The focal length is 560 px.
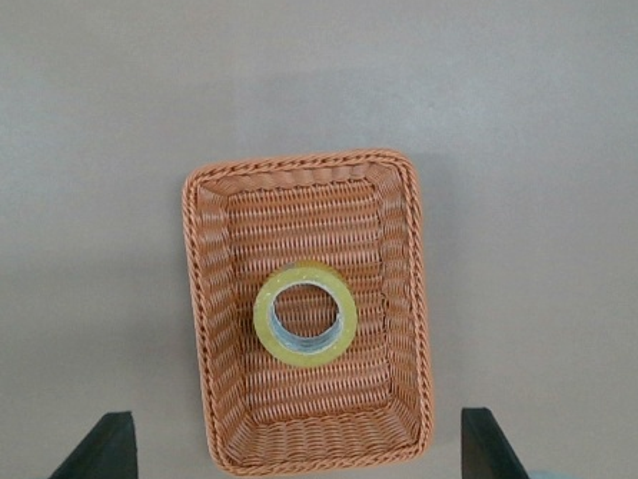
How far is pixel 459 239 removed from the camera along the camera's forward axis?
2.084ft

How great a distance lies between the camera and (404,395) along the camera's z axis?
2.102 ft

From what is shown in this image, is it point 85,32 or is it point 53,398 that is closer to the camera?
point 85,32

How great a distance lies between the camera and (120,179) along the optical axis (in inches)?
24.83

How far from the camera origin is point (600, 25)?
1.967ft

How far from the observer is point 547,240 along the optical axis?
2.079ft

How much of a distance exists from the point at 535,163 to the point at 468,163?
3.05 inches

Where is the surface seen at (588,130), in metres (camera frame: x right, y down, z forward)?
(0.308, -0.124, 0.616)

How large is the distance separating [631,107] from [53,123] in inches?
25.77

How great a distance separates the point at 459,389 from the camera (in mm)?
659

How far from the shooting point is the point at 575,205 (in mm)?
628

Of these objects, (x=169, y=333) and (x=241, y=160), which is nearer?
(x=241, y=160)

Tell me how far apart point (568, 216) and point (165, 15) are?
510 millimetres

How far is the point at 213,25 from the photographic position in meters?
0.606

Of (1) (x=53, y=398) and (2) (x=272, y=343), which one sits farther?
(1) (x=53, y=398)

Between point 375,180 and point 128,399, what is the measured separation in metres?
0.387

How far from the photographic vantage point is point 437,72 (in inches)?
24.01

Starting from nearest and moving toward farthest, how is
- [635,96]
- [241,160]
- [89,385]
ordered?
[241,160], [635,96], [89,385]

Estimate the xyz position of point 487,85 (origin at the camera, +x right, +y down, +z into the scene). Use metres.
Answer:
(0.189, -0.174, 0.611)

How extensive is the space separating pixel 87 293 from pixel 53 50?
0.276m

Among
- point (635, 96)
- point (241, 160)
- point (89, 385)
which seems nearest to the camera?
point (241, 160)

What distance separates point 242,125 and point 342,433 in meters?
0.370

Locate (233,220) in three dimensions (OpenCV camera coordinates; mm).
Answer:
(-96, -22, 634)
